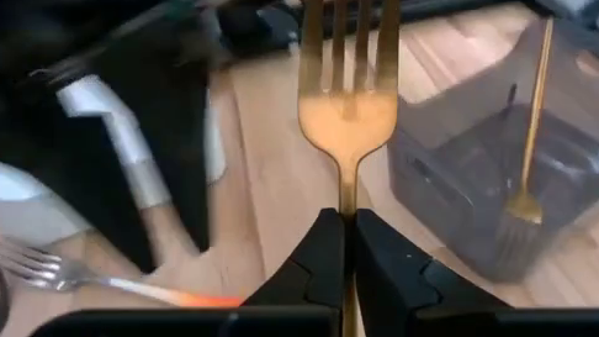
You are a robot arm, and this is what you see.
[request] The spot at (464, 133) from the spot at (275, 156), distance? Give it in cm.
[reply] 17.3 centimetres
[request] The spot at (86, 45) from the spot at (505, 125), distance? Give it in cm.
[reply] 34.5 centimetres
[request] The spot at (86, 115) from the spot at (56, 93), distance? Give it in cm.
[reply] 1.4 centimetres
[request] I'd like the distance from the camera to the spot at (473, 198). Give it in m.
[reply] 0.232 metres
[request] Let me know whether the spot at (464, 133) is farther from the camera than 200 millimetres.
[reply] Yes
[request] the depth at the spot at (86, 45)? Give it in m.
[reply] 0.136 metres
